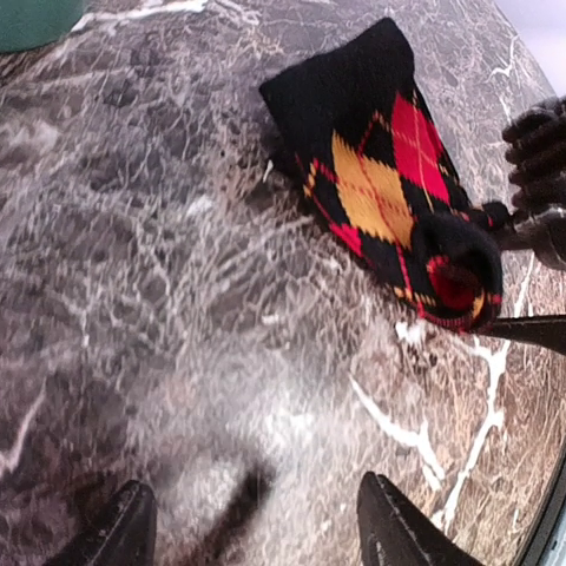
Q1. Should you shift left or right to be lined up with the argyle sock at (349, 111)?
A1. right

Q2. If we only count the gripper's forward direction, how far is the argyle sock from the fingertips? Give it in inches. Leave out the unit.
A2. 3.4

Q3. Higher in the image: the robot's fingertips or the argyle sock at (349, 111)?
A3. the argyle sock at (349, 111)

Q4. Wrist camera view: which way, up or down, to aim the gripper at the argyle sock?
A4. up

